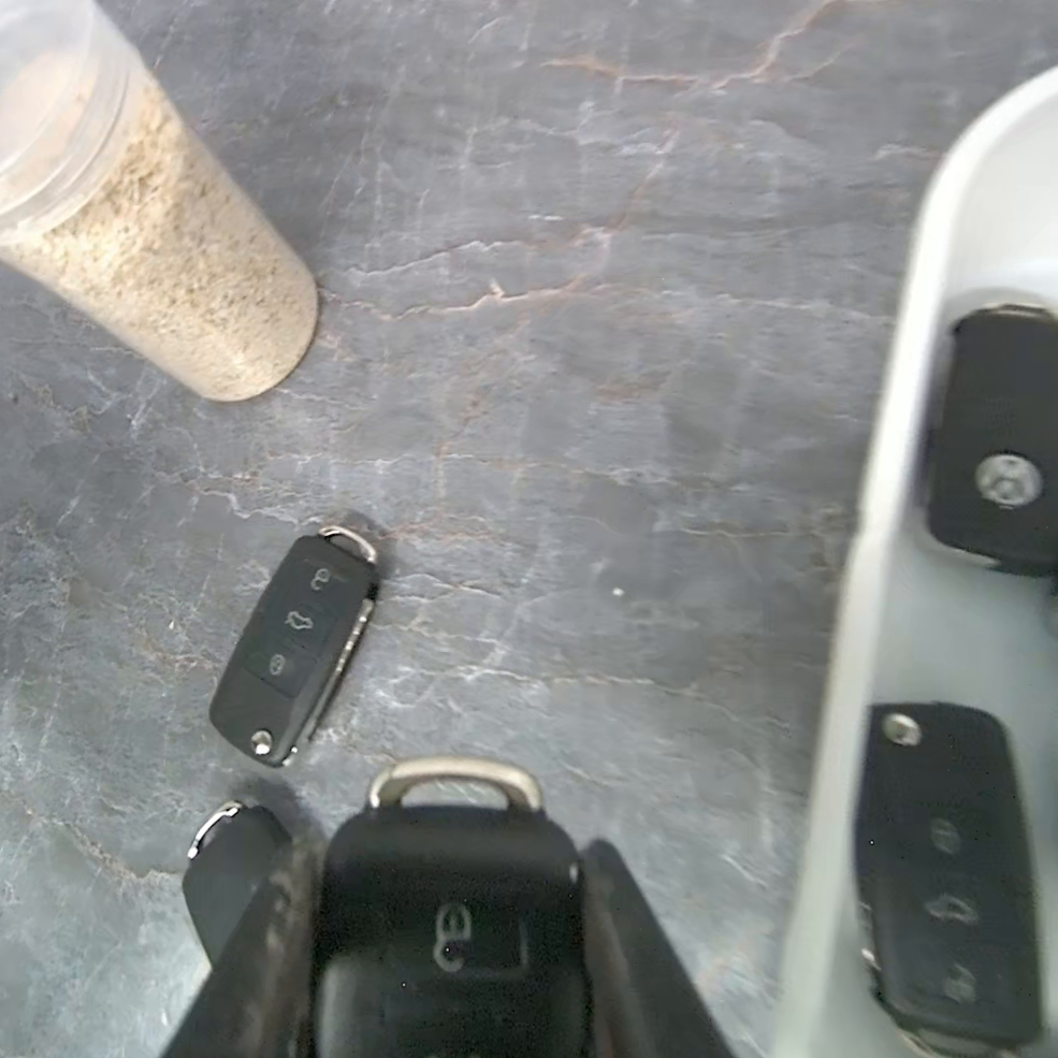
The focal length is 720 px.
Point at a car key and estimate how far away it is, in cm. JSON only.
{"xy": [312, 612], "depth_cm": 22.1}
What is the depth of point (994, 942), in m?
0.154
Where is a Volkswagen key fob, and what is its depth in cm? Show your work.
Pixel: (1006, 478)
Endpoints: (991, 564), (1036, 307)
Span in the image = sqrt((1036 - 991)**2 + (564 - 307)**2) = 261 px
Real span ~ 6.6 cm
Distance = focal length * real span / span in the image = 720 * 6.6 / 261 = 18.2 cm
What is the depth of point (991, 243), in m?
0.192
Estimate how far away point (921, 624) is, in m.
0.188
